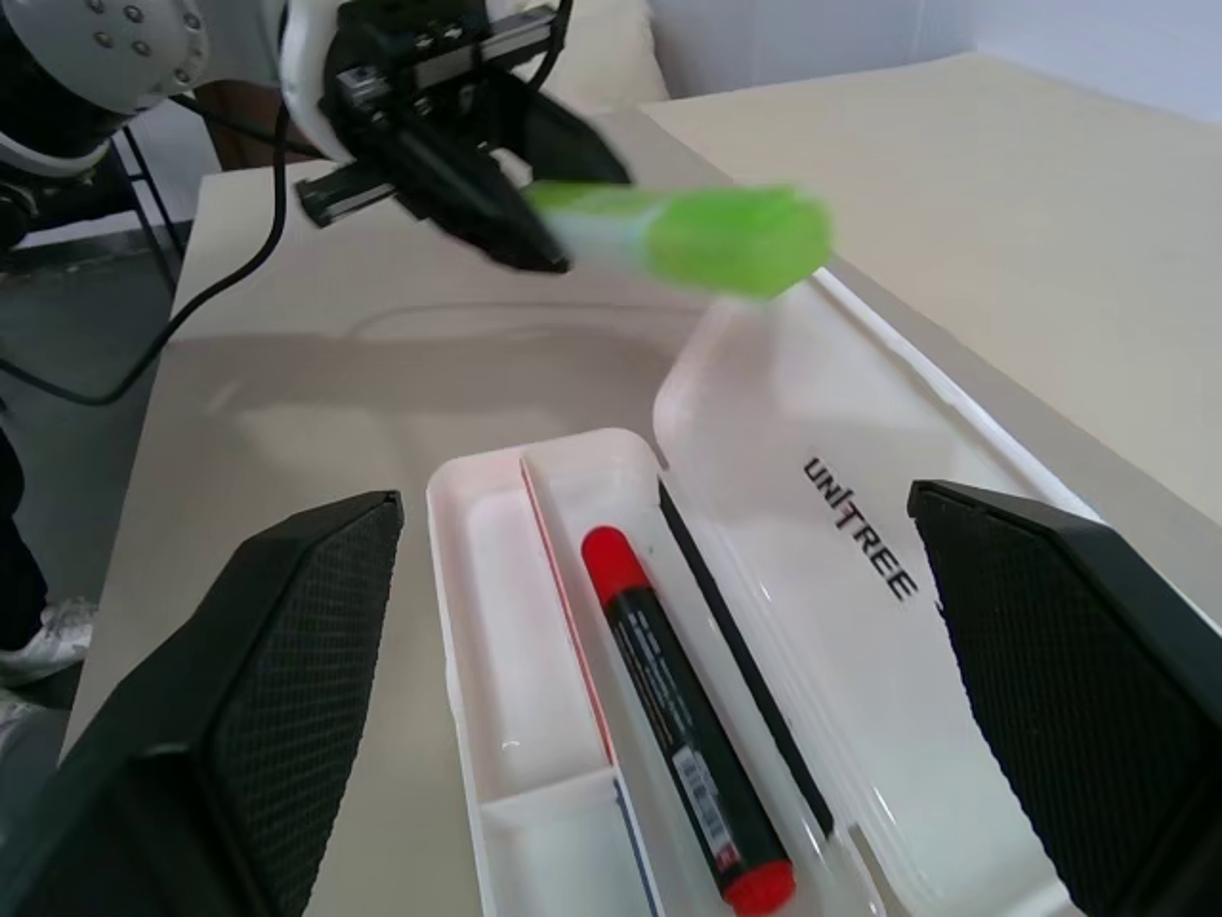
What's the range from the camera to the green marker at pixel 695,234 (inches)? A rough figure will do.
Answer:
approximately 7 in
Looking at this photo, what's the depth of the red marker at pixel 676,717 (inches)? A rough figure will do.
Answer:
approximately 8 in
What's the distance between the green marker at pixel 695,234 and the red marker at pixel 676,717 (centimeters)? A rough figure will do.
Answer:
approximately 12 cm
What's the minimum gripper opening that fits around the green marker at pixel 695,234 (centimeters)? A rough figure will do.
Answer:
approximately 2 cm
